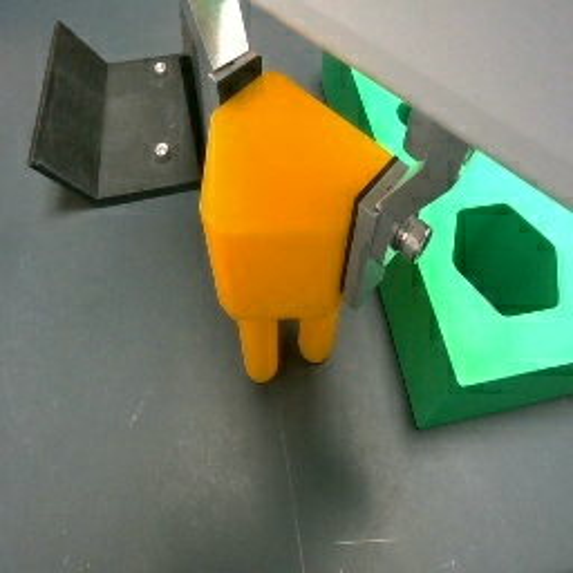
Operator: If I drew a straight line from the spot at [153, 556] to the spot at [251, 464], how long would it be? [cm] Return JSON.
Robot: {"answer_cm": 5.3}
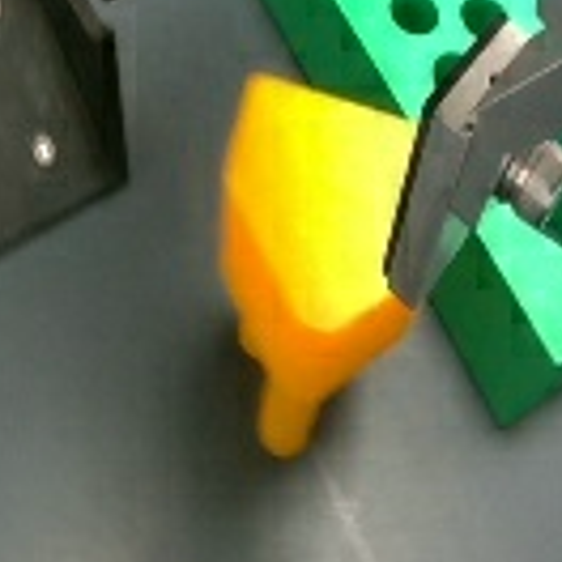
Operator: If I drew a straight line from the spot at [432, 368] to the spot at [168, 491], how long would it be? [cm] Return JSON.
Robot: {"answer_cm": 11.4}
